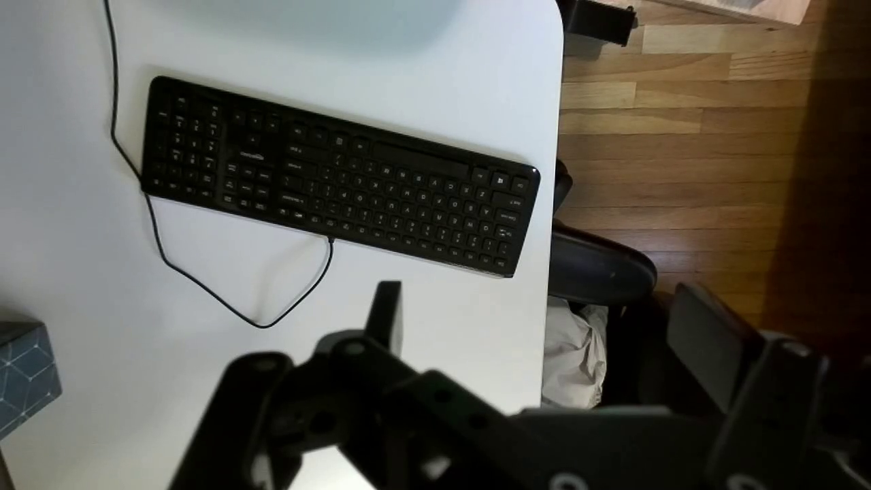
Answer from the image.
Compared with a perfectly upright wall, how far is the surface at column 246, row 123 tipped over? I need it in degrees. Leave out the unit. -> 88
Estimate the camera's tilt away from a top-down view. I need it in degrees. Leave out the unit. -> 18
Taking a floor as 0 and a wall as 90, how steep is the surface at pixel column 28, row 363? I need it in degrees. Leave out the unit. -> 80
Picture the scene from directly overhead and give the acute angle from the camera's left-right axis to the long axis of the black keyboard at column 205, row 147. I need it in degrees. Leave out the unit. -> 13
